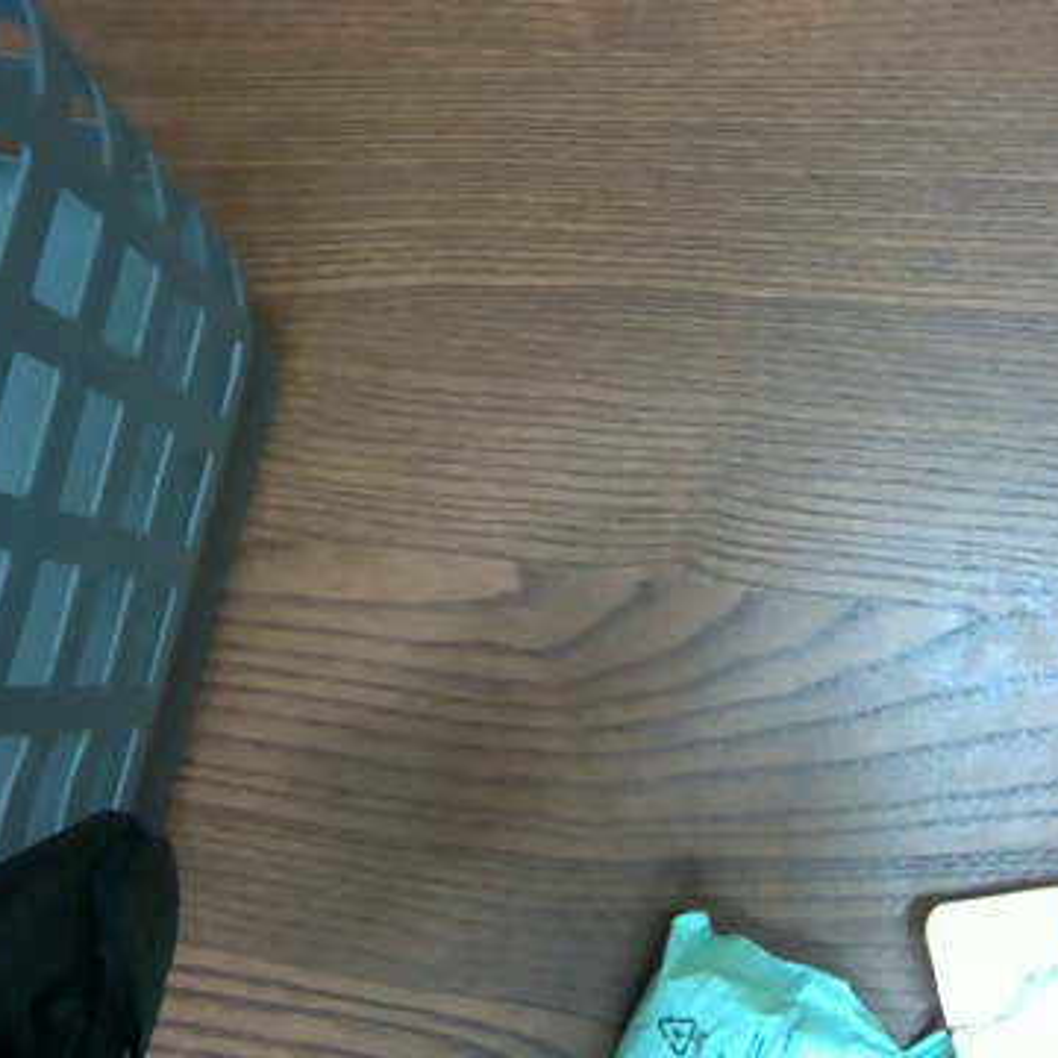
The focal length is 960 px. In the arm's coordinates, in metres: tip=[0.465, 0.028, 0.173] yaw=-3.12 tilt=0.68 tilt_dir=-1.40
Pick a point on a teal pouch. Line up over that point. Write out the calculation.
Teal pouch: at (753, 1006)
Spot straight below the gripper: (694, 783)
Error right in the picture ~ 0.015 m
Error up in the picture ~ -0.052 m
Picture right, in the arm's axes = (cos(yaw), sin(yaw)) = (cos(-3.12), sin(-3.12)) = (-1.000, -0.022)
Picture up, in the arm's axes = (-sin(yaw), cos(yaw)) = (0.022, -1.000)
Move = error right * picture right + error up * picture up = 0.015 * (-1.000, -0.022) + (-0.052) * (0.022, -1.000) = (-0.016, 0.052) m
Target = tip + move = (0.465, 0.028) + (-0.016, 0.052) = (0.449, 0.080) m
Length of the move = sqrt((-0.016)**2 + 0.052**2) = 0.054 m
Lined up to begin with (within 0.02 m)? 0.054 >= 0.02, so no
